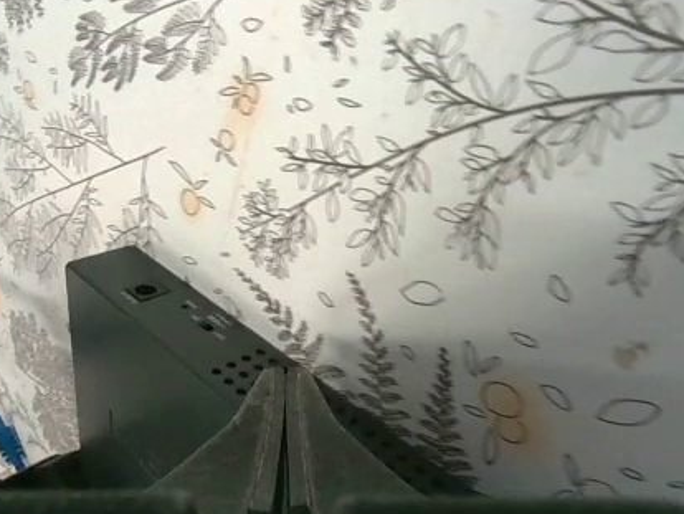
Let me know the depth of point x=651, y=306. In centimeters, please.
In camera coordinates, point x=651, y=306 has a depth of 10.7 centimeters.

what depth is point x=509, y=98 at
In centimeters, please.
In this image, the depth of point x=509, y=98 is roughly 11.5 centimeters.

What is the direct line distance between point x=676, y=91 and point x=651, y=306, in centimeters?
Taking depth into account, point x=676, y=91 and point x=651, y=306 are 3.3 centimeters apart.

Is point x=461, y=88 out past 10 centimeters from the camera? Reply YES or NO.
YES

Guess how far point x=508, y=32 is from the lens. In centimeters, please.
Measured from the camera, point x=508, y=32 is 11.2 centimeters away.

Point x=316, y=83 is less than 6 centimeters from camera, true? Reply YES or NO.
NO

